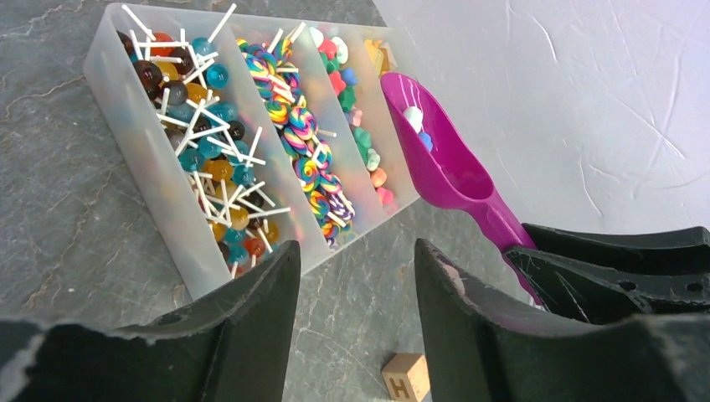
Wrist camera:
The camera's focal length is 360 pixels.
Prompt: What is the depth value of the spot at pixel [235, 238]? [m] Tell me briefly.
Response: The spot at pixel [235, 238] appears at a camera distance of 0.238 m.

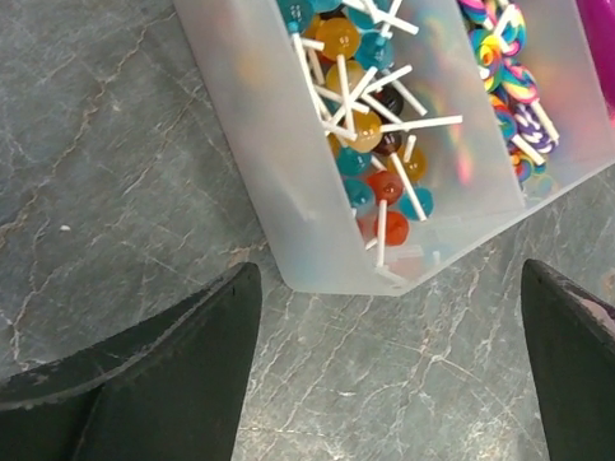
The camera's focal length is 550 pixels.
Prompt: What is the depth value of the spot at pixel [55, 434]? [m] Tell me briefly.
Response: The spot at pixel [55, 434] appears at a camera distance of 0.064 m.

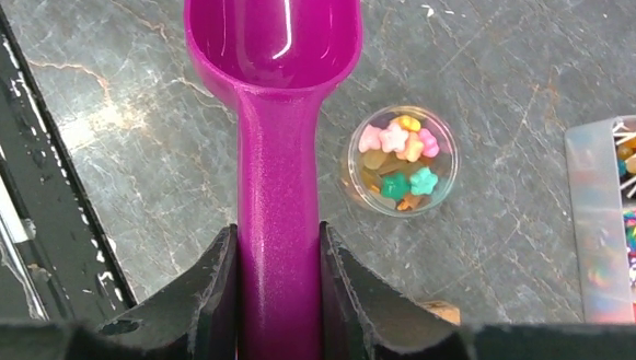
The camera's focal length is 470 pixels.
Prompt: What is the depth value of the spot at pixel [493, 103]? [m] Tell me briefly.
Response: The spot at pixel [493, 103] appears at a camera distance of 0.429 m.

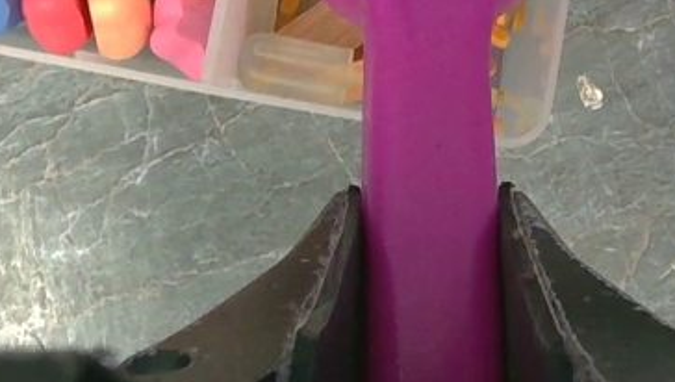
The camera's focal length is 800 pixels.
Prompt: What is the depth value of the spot at pixel [611, 123]? [m] Tell me briefly.
Response: The spot at pixel [611, 123] appears at a camera distance of 0.224 m.

